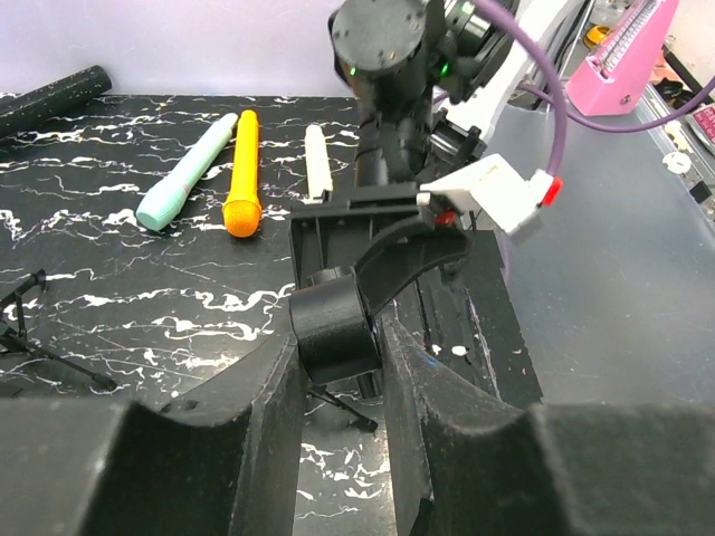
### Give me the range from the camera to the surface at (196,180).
approximately 60.4 cm

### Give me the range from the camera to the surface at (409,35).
approximately 25.2 cm

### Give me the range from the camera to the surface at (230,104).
approximately 72.3 cm

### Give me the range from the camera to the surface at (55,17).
approximately 63.1 cm

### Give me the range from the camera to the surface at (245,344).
approximately 50.3 cm

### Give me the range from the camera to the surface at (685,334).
approximately 57.6 cm

